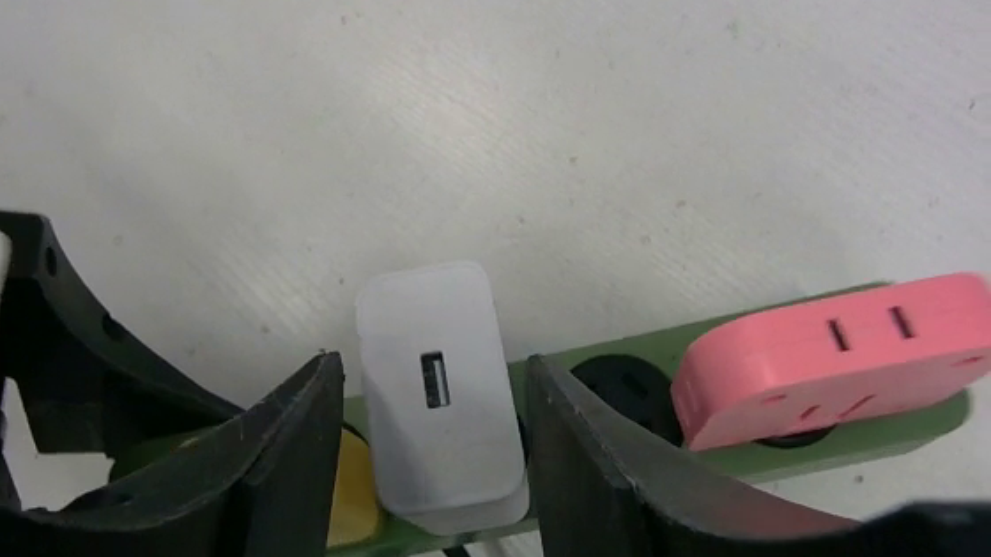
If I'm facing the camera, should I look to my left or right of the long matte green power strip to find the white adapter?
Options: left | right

right

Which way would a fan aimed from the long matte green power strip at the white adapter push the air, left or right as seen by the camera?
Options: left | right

left

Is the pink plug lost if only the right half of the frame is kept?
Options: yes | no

no

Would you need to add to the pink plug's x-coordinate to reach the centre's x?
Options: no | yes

no

